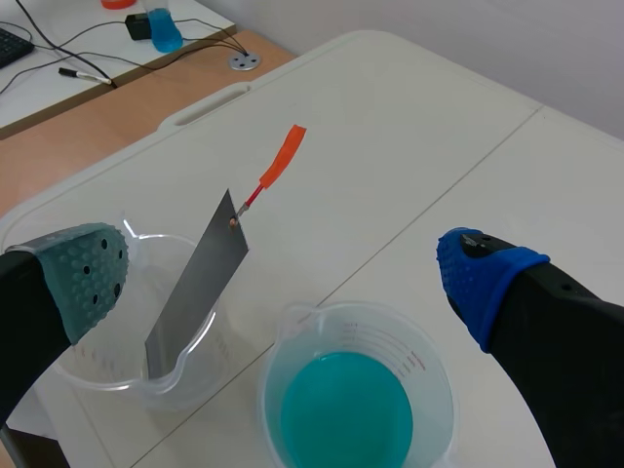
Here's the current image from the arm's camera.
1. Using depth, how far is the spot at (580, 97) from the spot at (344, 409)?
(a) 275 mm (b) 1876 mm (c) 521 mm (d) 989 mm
(c)
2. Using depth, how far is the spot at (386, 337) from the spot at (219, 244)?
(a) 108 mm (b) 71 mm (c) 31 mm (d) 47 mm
(a)
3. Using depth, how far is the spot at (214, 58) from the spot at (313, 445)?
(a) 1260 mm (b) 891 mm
(b)
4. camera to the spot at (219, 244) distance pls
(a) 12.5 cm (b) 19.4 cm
(b)
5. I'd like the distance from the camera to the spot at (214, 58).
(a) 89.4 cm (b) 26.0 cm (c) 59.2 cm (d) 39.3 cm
(a)
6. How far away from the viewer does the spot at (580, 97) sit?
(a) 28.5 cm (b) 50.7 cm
(b)
